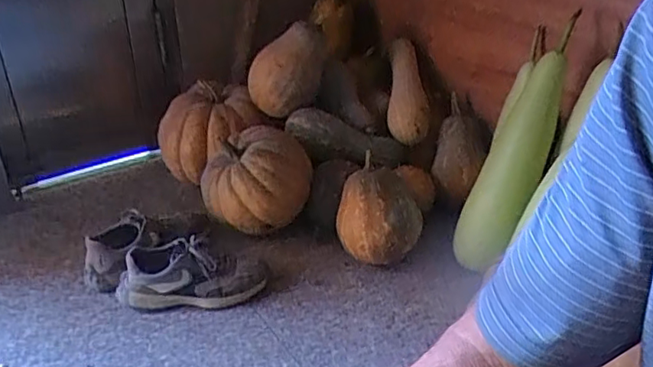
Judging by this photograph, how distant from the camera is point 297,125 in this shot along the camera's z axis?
4.102ft

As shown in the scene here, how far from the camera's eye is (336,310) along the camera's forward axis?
1048 millimetres

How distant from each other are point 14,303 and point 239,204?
439mm

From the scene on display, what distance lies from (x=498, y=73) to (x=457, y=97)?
0.362 ft

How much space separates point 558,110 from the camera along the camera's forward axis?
3.222 feet

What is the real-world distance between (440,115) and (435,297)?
407 millimetres

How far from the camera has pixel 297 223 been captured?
3.855ft

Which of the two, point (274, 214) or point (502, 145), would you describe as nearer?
point (502, 145)

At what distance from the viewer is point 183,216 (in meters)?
1.188

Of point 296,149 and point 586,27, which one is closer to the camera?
point 586,27

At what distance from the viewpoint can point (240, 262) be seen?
1067 mm

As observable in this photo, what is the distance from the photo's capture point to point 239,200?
1.114 meters

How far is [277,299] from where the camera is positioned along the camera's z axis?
107.2 centimetres

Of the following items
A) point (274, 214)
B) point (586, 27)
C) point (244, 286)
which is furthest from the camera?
point (274, 214)

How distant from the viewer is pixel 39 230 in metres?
1.252

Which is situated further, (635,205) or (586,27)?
(586,27)

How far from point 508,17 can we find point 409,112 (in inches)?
10.50

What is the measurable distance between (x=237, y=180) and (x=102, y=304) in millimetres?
330

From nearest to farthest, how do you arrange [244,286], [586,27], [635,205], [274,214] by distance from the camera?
1. [635,205]
2. [586,27]
3. [244,286]
4. [274,214]

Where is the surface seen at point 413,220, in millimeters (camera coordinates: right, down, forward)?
(162, 69, 1101)

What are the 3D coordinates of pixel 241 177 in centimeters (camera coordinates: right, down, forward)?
(-16.0, -1.2, 110.6)

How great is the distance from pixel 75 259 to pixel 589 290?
1087 millimetres

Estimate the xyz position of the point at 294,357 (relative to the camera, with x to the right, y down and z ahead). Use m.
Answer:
(-0.051, 0.282, 0.956)
